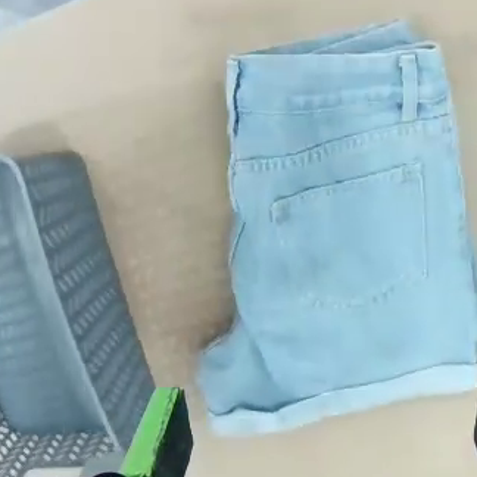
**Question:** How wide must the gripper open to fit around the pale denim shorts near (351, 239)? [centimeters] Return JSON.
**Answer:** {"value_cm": 19.6}

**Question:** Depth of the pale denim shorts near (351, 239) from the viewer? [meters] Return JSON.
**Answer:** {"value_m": 0.444}

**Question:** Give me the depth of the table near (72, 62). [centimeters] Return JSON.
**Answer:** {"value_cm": 42.7}

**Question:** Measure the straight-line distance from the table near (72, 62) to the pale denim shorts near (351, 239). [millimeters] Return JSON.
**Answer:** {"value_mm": 293}

